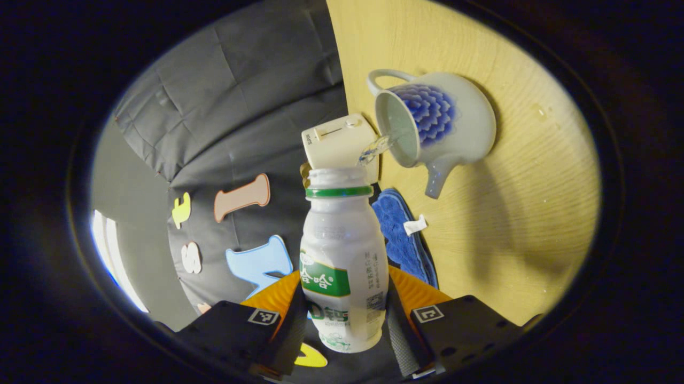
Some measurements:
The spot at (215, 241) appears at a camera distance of 575 mm.
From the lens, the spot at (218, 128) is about 542 mm away.
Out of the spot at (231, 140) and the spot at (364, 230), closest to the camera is the spot at (364, 230).
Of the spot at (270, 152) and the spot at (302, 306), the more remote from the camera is the spot at (270, 152).
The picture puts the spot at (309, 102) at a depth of 584 mm.
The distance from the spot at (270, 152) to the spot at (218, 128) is 282 mm.
